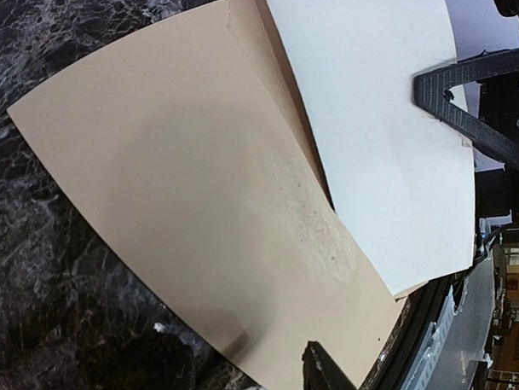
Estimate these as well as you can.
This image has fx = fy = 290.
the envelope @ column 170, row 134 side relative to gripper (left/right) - left
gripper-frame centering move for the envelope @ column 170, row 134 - left by 0.03 m; up by 0.07 m
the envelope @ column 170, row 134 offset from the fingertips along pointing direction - 0.04 m
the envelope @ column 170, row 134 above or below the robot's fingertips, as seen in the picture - above
